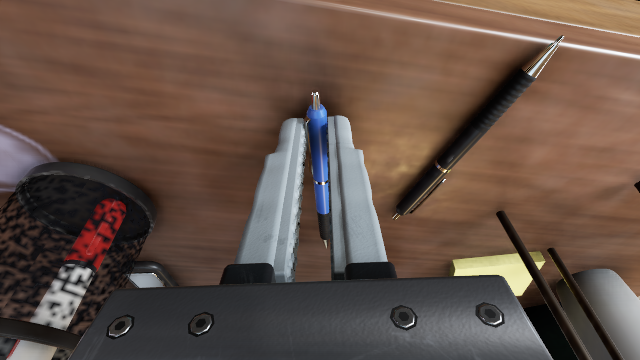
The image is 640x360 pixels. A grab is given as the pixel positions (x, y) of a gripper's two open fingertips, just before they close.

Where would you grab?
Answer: [[431, 139], [475, 153]]

